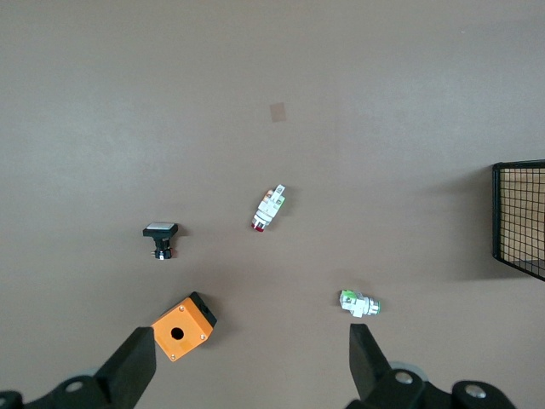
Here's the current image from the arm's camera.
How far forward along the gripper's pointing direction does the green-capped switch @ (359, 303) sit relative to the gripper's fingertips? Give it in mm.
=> about 367 millimeters
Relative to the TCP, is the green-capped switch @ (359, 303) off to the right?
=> yep
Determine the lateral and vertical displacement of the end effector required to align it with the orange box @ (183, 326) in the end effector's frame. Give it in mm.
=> left 140 millimeters and down 163 millimeters
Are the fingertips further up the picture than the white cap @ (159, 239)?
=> nope
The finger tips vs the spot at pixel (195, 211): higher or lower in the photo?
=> lower
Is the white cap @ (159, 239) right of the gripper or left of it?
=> left
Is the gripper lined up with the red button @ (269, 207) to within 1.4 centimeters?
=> nope
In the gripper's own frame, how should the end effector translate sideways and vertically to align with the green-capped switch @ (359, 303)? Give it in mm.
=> right 149 millimeters and down 127 millimeters
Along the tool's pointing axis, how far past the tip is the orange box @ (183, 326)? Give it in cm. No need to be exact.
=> about 36 centimeters
